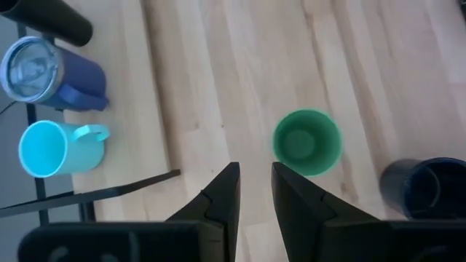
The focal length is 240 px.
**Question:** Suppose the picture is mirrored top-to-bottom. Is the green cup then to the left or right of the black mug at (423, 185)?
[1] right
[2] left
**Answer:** [2]

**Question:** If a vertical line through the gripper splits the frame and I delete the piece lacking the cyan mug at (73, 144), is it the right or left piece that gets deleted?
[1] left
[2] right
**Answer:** [2]

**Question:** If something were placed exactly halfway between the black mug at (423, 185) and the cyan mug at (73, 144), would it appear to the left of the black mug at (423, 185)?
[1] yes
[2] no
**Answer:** [1]

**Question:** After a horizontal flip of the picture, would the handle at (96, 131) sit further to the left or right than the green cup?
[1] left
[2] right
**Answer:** [2]

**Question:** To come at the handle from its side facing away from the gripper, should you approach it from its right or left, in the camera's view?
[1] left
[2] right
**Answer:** [1]

